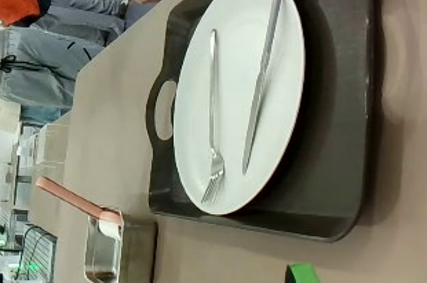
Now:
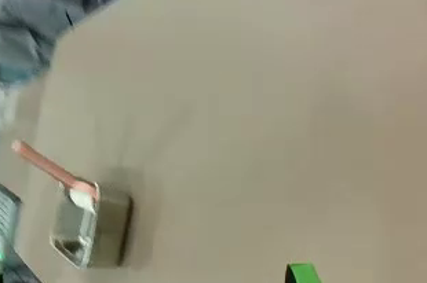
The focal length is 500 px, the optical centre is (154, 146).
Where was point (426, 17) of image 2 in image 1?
[415, 7]
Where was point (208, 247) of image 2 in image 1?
[232, 264]
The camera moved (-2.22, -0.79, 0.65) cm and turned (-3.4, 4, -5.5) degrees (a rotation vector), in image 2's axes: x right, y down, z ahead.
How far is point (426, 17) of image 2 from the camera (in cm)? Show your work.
Match in image 1: (415, 7)
Lens distortion: too large to triangulate
Depth by eye ≈ 32.4 cm
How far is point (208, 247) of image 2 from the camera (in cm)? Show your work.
Match in image 1: (232, 264)
Lens distortion: small
With the camera's turn undone = (232, 264) rotated by (3.4, -4, 5.5) degrees = (186, 237)
Parallax in x = 186 - 208 = -22 px
Pixels from centre = 186 - 154 = 32 px
Depth = (focal length * move right - pixels from centre * move ahead) / parallax = (500 * (-2.22) - 32 * 0.65) / (-22) = (-1110 - 20.8) / (-22) = -1130.8 / (-22) = 51.4 cm
